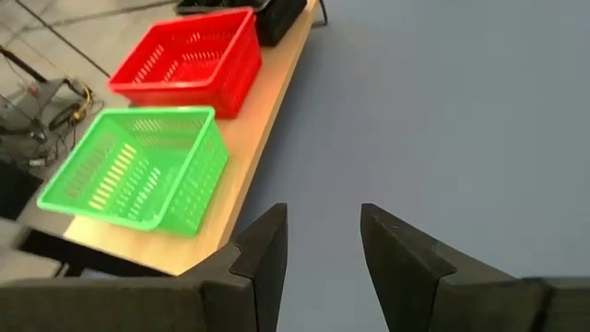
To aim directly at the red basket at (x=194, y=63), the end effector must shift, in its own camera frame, up.
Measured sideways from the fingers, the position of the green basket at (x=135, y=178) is 7 in left.
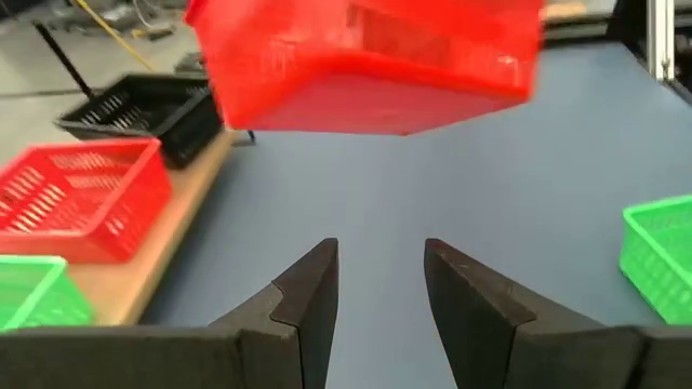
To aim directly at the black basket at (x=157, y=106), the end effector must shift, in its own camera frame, up.
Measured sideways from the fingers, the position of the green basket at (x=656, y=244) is 8 in right.
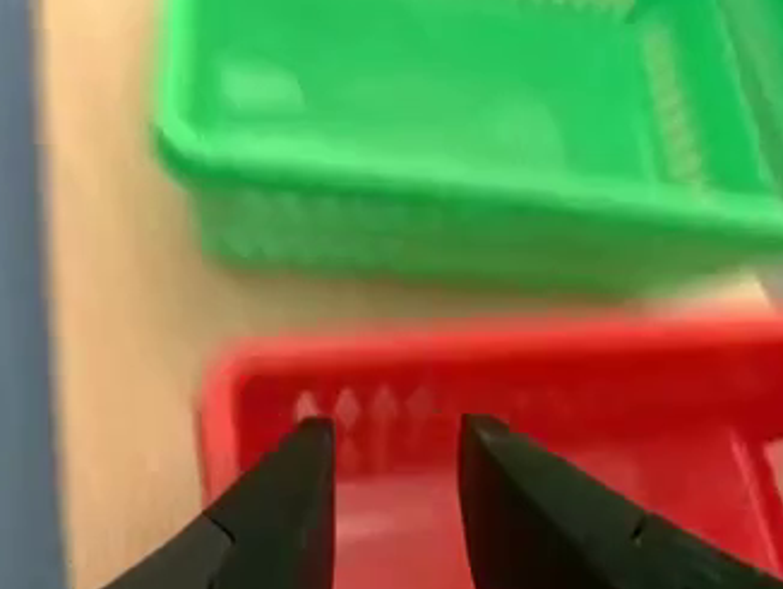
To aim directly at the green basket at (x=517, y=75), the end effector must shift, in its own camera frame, up.
